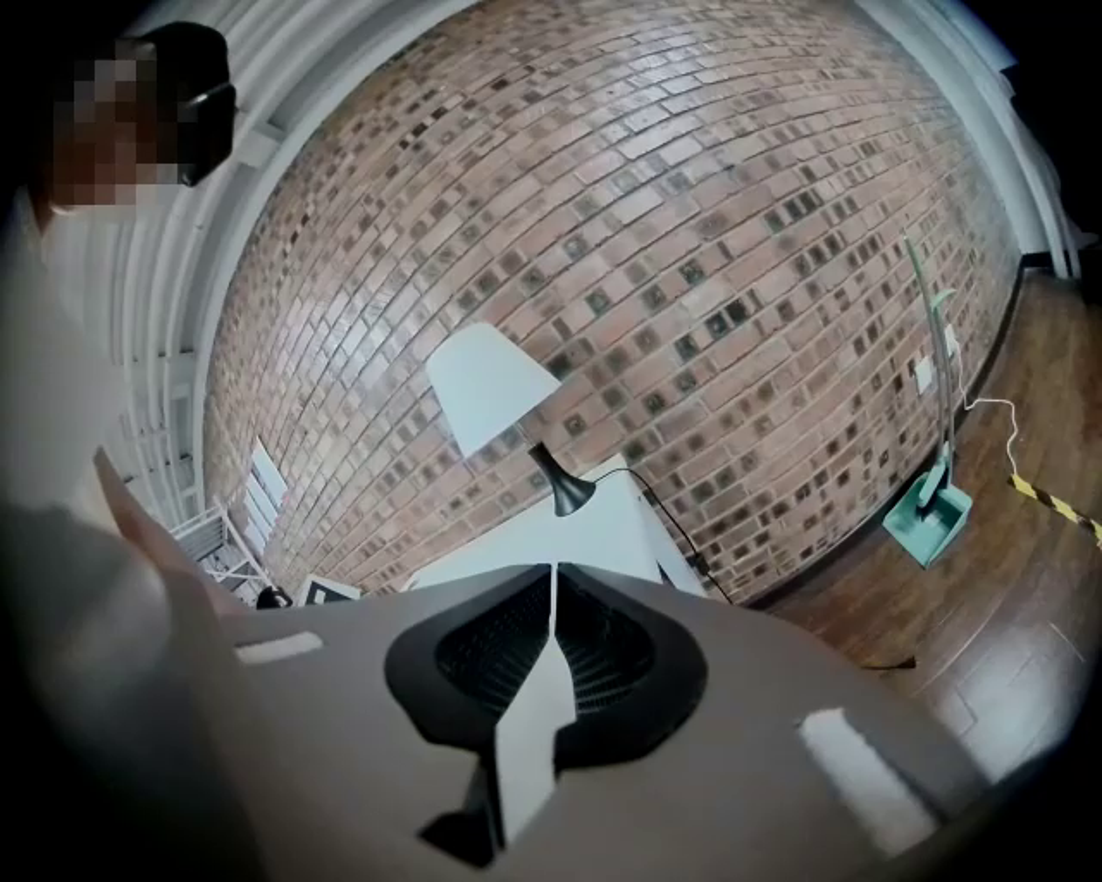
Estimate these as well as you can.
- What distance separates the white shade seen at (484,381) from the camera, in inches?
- About 14.8 inches.
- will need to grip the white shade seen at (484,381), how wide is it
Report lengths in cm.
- About 15.9 centimeters.
